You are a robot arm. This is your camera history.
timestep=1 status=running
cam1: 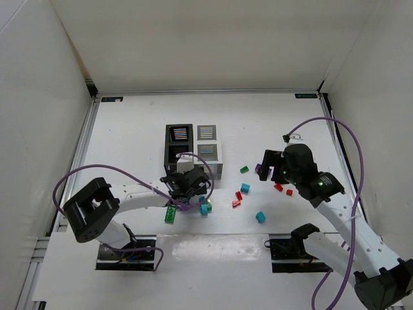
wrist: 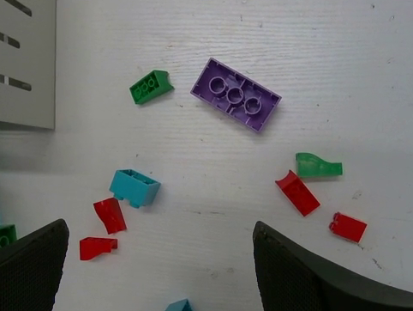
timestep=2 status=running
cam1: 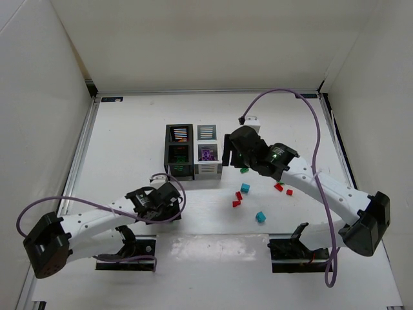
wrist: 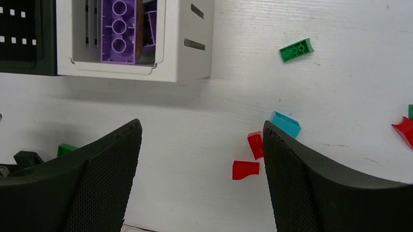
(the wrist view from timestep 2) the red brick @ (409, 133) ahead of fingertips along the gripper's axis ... 6.5 centimeters
